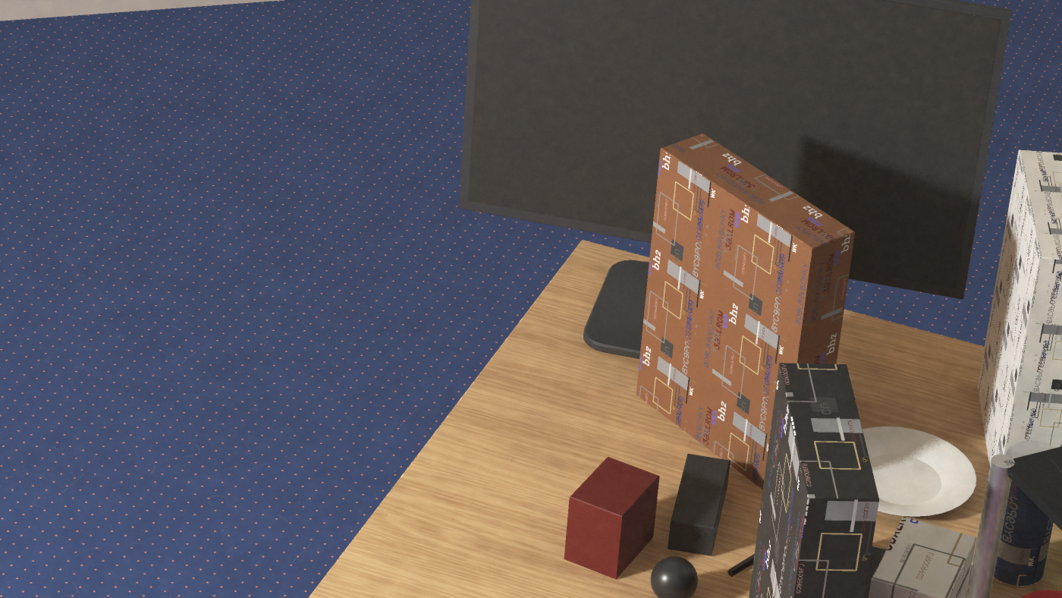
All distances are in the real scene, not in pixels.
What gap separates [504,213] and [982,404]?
1.711 ft

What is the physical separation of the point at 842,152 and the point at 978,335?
4.509 ft

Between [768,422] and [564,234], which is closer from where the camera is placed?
[768,422]

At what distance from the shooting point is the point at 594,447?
2924 millimetres

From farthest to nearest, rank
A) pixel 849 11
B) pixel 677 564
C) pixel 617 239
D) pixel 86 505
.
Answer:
pixel 617 239, pixel 86 505, pixel 849 11, pixel 677 564

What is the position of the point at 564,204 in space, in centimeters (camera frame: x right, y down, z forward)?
(3.4, -9.6, 307.5)

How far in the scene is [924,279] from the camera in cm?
302.0

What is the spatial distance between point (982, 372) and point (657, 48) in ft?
1.512

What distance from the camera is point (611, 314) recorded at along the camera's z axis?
3104mm

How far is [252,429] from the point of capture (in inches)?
157.03

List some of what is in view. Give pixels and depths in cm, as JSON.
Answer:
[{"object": "ball", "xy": [673, 578], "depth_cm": 270.3}]

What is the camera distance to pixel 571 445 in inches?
115.15

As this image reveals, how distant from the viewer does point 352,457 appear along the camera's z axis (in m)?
3.949

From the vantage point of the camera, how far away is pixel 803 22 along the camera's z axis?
290.3 centimetres

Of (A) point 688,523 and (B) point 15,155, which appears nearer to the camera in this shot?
(A) point 688,523

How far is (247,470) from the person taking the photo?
12.831ft

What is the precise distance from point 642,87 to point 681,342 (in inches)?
10.29

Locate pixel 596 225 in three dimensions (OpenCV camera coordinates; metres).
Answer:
(0.067, -0.074, 3.080)
